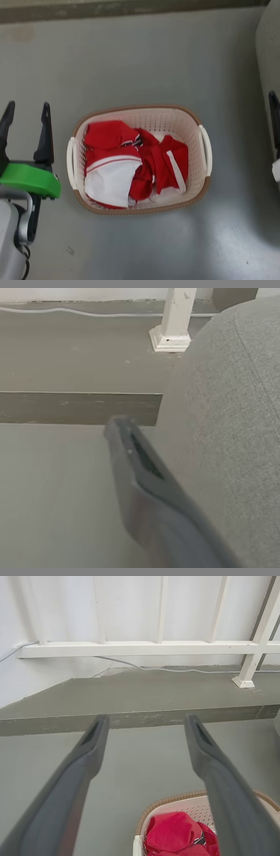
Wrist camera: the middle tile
Question: how about point column 85, row 358, is it farther than 200 centimeters from the camera
A. Yes
B. No
Answer: B

Question: Does the camera see point column 82, row 423 at a greater distance than point column 99, row 540?
A. Yes
B. No
Answer: A

Question: Point column 23, row 476 is how far from the camera?
A. 91.7 centimeters
B. 58.7 centimeters
Answer: B

Question: Depth to point column 154, row 302, please.
A. 88.8 centimeters
B. 186.4 centimeters
C. 42.3 centimeters
Answer: A

Question: Which is the far one, point column 51, row 419 or point column 173, row 542?
A. point column 51, row 419
B. point column 173, row 542
Answer: A

Question: If you stretched a string from point column 82, row 423 straight to point column 99, row 540, how long would it be?
A. 11.7 centimeters
B. 22.0 centimeters
Answer: B

